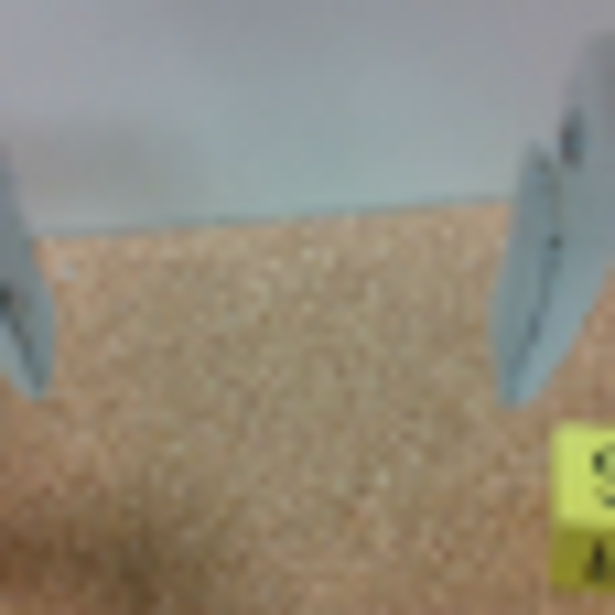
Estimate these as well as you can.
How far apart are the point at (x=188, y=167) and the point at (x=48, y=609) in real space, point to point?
I'd say 18.1 centimetres.
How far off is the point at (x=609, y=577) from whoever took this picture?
31.5 centimetres or so.
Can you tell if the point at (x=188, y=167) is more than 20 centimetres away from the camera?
Yes.
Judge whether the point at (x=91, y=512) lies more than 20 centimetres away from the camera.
Yes.
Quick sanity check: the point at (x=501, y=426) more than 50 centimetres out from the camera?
No.
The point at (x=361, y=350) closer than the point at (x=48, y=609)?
No.
